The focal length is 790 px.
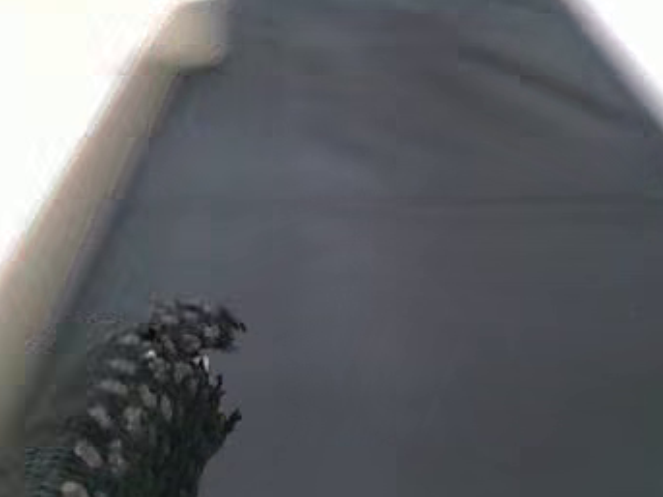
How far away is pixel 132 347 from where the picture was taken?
8.3cm

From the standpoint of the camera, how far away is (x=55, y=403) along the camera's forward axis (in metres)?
0.075

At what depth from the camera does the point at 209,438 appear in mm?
91

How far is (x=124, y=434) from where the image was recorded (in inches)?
2.90

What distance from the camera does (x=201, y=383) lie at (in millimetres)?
92

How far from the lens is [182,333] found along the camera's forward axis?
0.091m

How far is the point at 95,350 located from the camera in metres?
0.085
